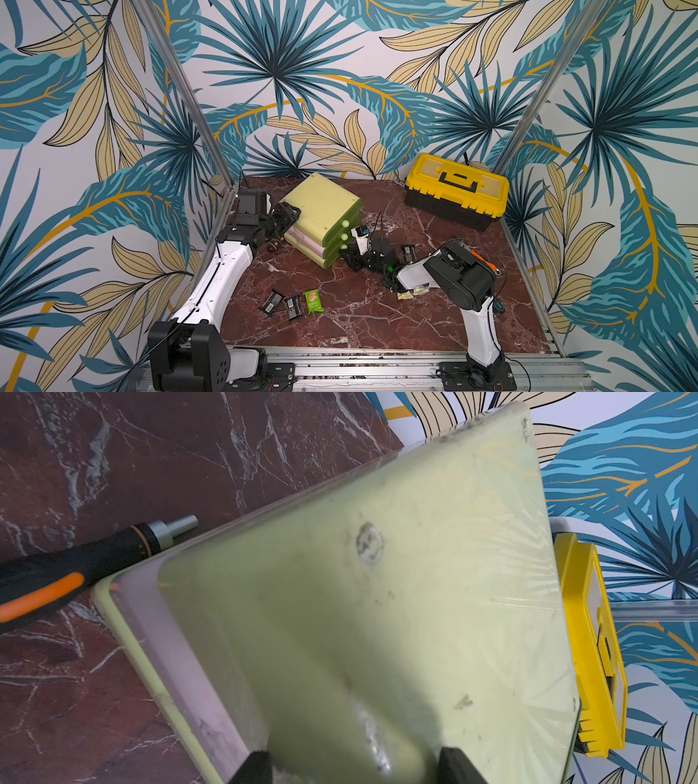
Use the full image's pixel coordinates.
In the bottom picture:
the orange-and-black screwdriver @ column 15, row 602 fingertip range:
201 millimeters
